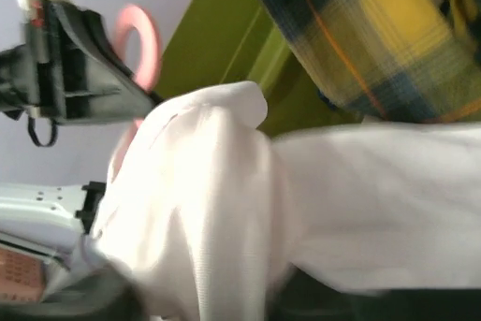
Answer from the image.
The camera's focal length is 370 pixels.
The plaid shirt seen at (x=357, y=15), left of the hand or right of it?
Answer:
right
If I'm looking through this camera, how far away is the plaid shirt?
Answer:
approximately 8.7 inches
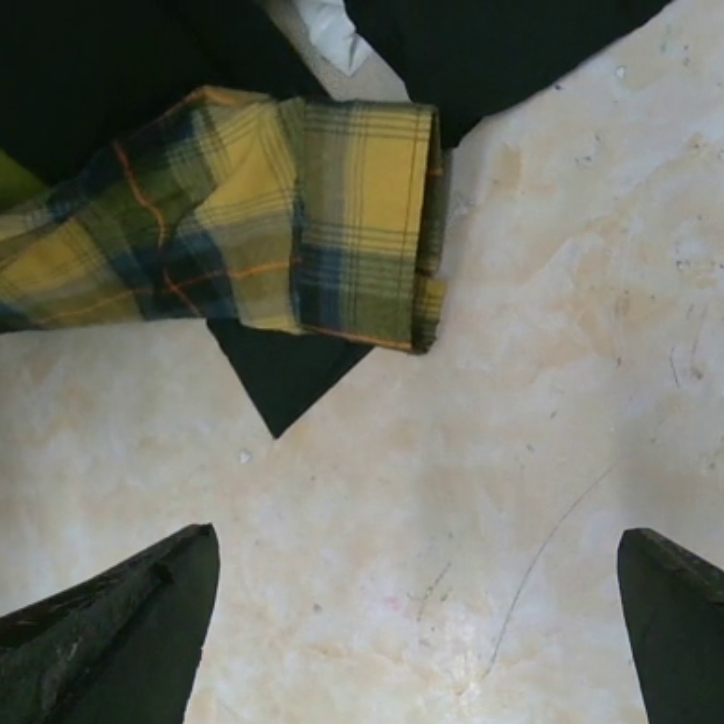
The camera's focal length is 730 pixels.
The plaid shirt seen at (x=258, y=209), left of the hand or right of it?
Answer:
left
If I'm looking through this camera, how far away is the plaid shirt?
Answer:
approximately 13.2 inches
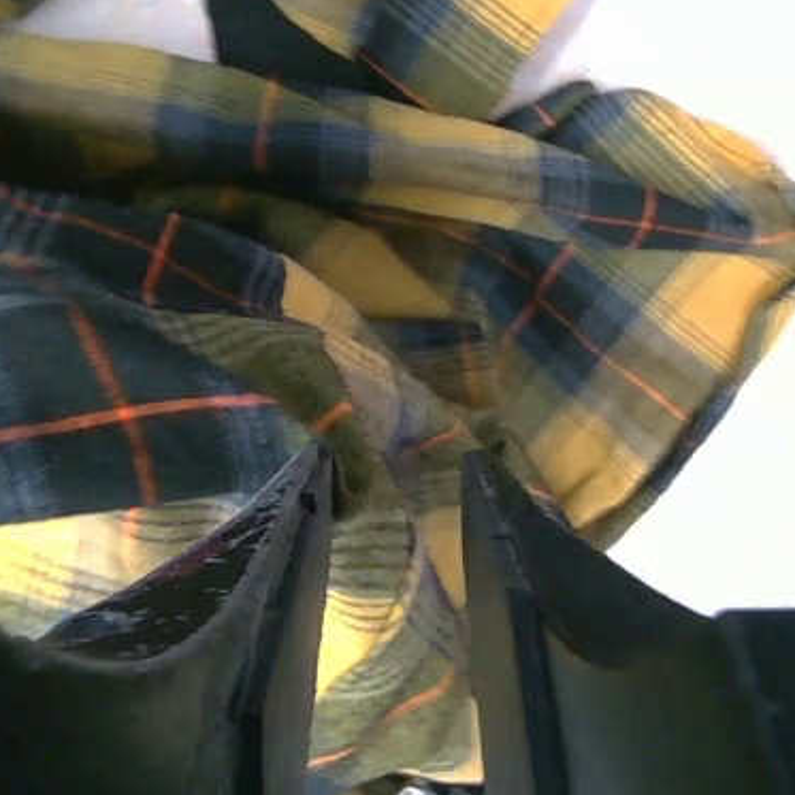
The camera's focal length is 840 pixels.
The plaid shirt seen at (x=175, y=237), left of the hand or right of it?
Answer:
left
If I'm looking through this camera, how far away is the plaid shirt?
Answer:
approximately 8.7 inches
